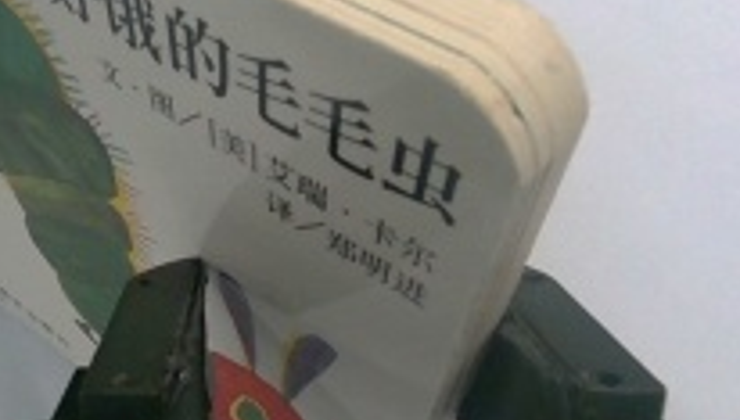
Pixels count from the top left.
Question: Estimate how far from the lens the thick board book at pixel (220, 148) is. Round it.
Answer: 3 inches

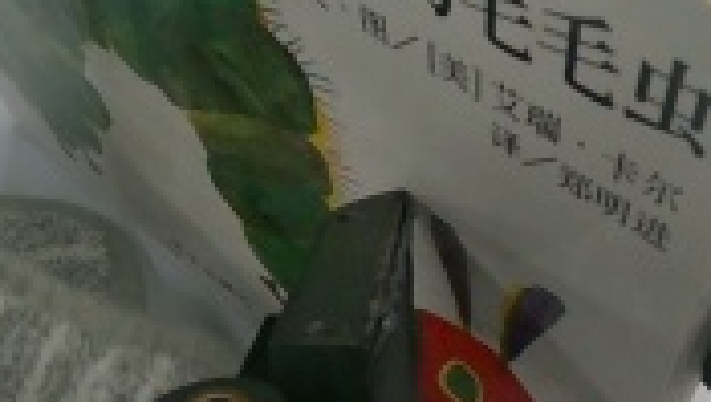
Question: Estimate how far from the lens the spot at (351, 302) is. Round it.
Answer: 3 inches

